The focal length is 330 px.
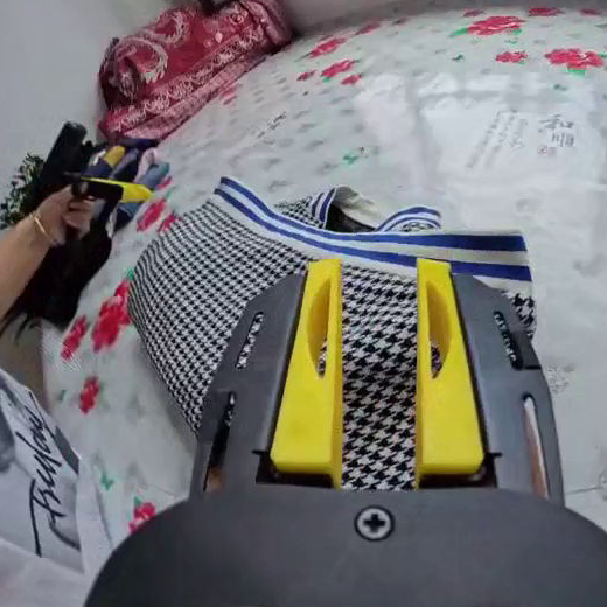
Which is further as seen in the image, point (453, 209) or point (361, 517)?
point (453, 209)

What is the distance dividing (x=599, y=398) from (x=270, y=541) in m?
0.294

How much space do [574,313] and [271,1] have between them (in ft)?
6.412

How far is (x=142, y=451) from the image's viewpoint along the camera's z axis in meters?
0.418

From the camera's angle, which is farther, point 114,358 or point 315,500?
point 114,358

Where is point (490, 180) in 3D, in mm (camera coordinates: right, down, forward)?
(242, -160, 366)

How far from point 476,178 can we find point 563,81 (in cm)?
33.7

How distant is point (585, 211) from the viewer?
27.6 centimetres

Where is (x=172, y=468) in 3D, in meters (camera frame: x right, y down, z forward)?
(-0.170, 0.206, 0.381)

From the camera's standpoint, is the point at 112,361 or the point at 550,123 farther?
the point at 112,361

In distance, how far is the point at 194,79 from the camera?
137.0cm

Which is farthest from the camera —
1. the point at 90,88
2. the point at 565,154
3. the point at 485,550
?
the point at 90,88

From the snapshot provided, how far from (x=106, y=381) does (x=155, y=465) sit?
0.226 m

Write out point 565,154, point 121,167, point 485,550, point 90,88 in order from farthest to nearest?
point 90,88
point 121,167
point 565,154
point 485,550

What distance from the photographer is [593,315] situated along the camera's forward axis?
9.05 inches

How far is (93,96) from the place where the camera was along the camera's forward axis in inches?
58.42

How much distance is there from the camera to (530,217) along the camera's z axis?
311 millimetres

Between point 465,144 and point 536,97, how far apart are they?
18.9 centimetres

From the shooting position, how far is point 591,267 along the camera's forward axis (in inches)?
9.77

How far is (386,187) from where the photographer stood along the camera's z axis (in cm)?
45.4

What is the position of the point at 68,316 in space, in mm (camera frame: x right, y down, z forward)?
(-634, 48, 785)

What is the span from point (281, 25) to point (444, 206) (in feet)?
5.552

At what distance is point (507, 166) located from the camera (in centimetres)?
36.3
